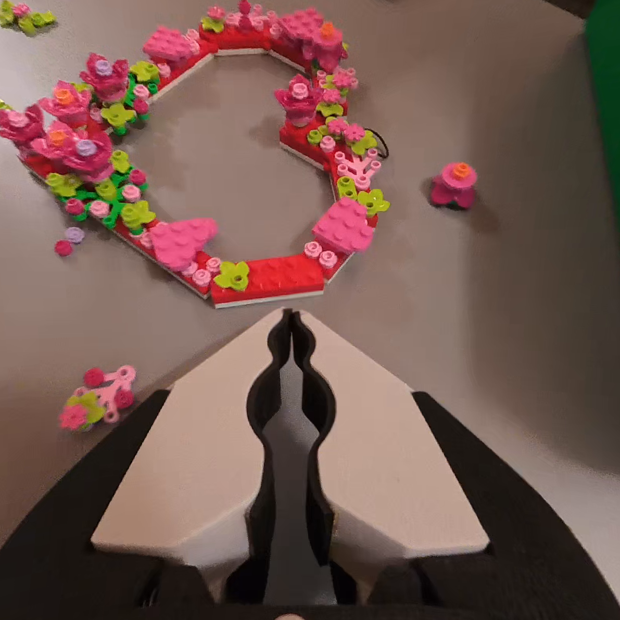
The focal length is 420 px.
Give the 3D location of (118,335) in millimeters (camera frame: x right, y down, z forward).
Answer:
(-83, 12, 178)

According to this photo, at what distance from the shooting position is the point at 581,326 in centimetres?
18.8

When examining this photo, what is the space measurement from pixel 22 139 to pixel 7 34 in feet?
0.434

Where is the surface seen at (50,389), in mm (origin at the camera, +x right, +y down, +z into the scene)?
(-107, 33, 165)

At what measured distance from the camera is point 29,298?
18.5 centimetres

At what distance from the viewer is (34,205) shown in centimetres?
21.0

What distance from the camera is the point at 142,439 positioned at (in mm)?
80

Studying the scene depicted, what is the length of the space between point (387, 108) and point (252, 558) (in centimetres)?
23.8

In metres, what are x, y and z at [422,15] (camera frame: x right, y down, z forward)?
(0.071, -0.187, 0.295)

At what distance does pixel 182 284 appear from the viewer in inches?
7.53

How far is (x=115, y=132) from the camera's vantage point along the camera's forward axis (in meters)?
0.221

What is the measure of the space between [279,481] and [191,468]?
3.38 inches

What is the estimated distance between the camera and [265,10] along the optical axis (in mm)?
294

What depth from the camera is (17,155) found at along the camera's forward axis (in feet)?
0.741

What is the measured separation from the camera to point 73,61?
264 millimetres
